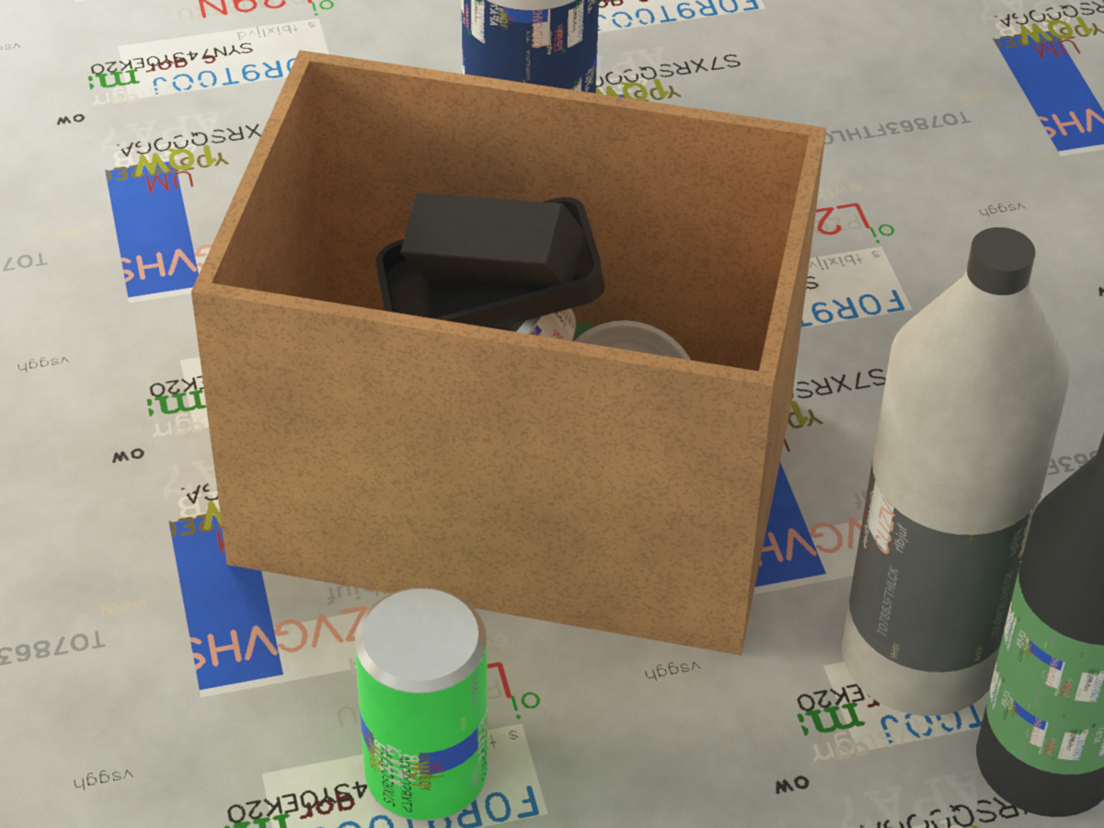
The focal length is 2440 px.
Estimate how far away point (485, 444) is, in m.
1.28
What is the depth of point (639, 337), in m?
1.39
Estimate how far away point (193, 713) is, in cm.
133.7
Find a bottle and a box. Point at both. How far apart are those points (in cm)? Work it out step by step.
Bottle: at (954, 484), depth ~ 120.3 cm
Box: at (492, 241), depth ~ 132.0 cm
Gap in the image plane ~ 26.3 cm
Depth gap = 132.0 - 120.3 = 11.7 cm
Distance = sqrt(gap in the image plane**2 + depth gap**2) = sqrt(26.3**2 + 11.7**2) = 28.8 cm
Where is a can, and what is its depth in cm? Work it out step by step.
Pixel: (423, 702)
Edges: (360, 705), (487, 702)
Apparent size = sqrt((487 - 360)**2 + (705 - 702)**2) = 127 px
Real size ~ 6.4 cm
Depth = focal length * real size / apparent size = 2440 * 6.4 / 127 = 123.0 cm
